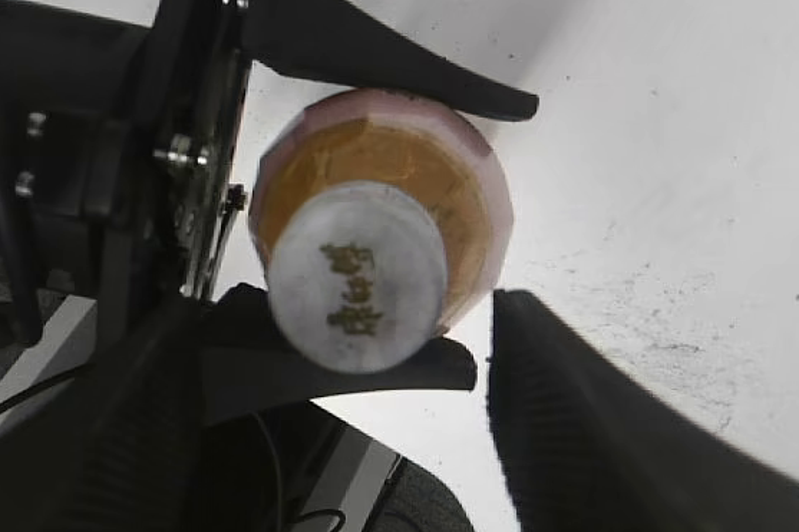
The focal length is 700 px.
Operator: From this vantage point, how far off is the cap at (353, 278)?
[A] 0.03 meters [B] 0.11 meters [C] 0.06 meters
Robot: B
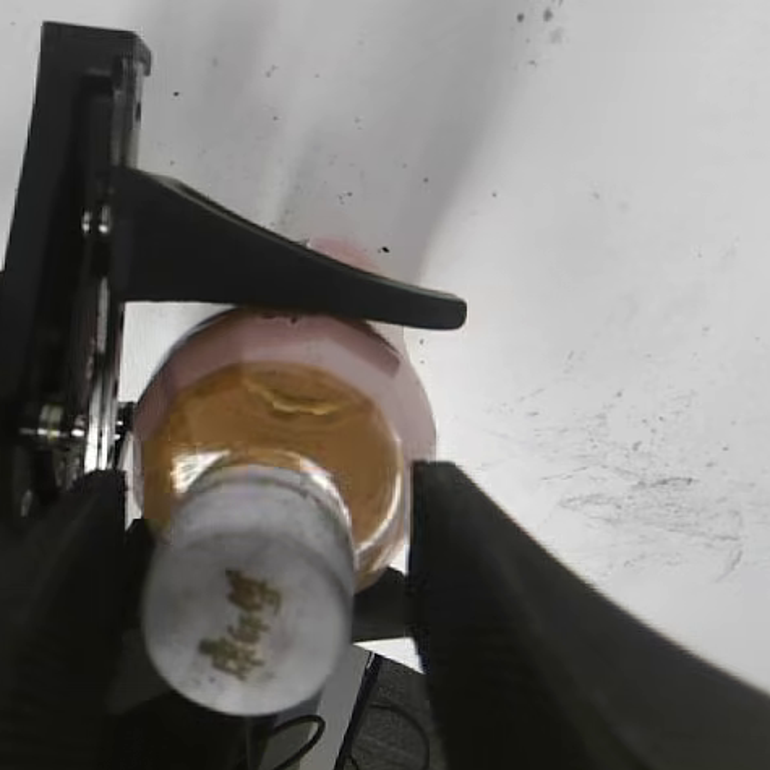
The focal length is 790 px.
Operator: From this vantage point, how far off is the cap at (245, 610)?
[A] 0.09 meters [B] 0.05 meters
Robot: A
